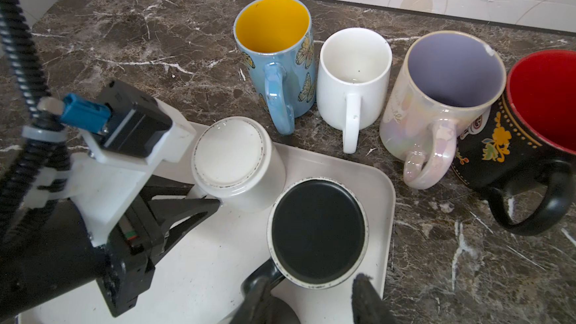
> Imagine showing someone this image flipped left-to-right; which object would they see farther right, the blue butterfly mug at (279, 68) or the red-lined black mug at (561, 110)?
The blue butterfly mug
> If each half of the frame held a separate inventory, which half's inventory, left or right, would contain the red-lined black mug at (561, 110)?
Right
